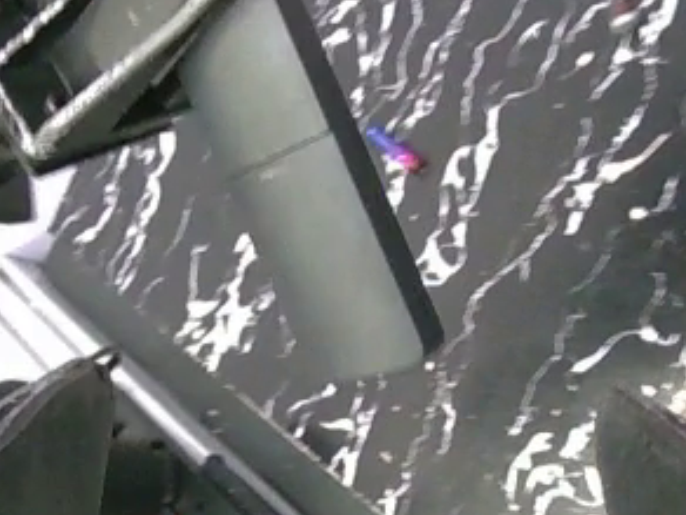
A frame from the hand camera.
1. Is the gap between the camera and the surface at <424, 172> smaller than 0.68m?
yep
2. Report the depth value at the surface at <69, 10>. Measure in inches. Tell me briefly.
The depth of the surface at <69, 10> is 8.5in.
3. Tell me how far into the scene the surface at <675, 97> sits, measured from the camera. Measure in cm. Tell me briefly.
In camera coordinates, the surface at <675, 97> has a depth of 43.1cm.
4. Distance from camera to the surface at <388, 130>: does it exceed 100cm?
nope
